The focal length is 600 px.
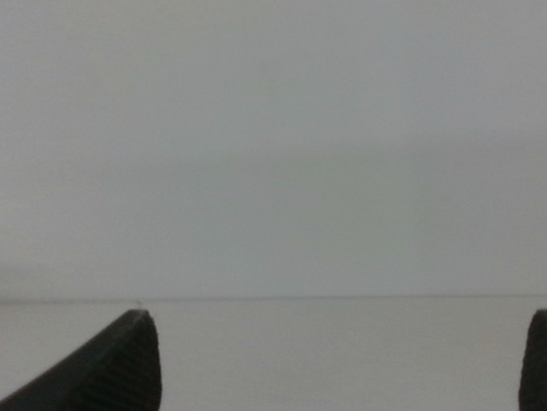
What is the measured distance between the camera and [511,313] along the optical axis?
0.590 m

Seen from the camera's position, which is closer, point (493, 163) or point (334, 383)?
point (334, 383)

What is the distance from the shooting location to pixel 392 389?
1.683 ft

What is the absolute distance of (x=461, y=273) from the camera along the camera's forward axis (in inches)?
24.53

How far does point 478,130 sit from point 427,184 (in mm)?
73

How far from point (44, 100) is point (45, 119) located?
0.87 inches

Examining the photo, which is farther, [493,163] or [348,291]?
[348,291]

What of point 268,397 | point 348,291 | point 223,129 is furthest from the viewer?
point 348,291

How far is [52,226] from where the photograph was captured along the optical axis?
28.50 inches

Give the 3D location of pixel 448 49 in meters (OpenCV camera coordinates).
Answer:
(0.160, -0.142, 0.539)

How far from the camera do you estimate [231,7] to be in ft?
1.870

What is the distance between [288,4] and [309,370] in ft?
1.114

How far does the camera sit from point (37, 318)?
72.3 centimetres

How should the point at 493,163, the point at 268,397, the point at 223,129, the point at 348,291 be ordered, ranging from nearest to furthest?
the point at 268,397, the point at 493,163, the point at 223,129, the point at 348,291

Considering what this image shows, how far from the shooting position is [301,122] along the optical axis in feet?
1.959

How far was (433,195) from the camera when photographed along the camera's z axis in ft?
1.954

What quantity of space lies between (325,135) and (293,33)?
0.103 metres

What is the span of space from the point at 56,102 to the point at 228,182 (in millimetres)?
204

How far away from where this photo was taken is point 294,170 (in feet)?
2.031

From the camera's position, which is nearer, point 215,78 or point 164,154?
point 215,78

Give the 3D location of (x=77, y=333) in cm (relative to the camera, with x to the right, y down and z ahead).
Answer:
(-21.6, 14.1, 67.6)

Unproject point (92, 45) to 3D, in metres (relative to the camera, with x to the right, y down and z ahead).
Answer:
(-0.185, -0.163, 0.620)

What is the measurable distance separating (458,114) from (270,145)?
0.188 metres
